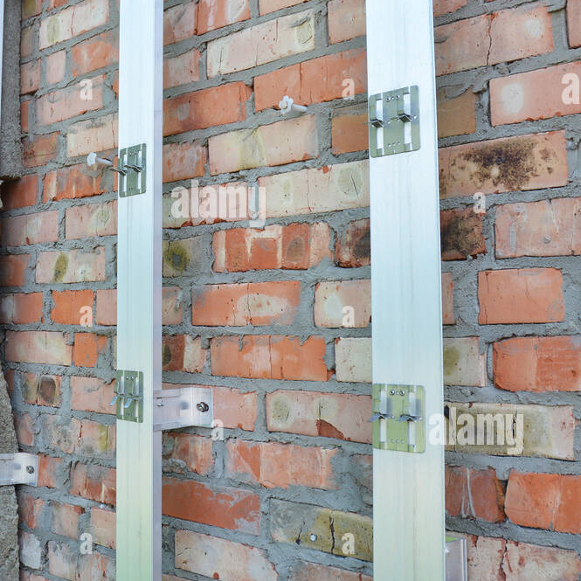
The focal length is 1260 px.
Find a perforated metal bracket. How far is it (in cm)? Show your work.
Location: (393, 121)
Edges: (384, 155), (403, 87)
Apparent span = √((403 − 384)² + (155 − 87)²) = 71 px
Real span ≈ 8.2 cm
Depth = focal length × real span / apparent span = 1260 × 8.2 / 71 = 145.5 cm
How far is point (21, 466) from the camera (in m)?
2.075
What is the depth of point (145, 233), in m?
1.779
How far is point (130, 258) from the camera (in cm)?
179.6
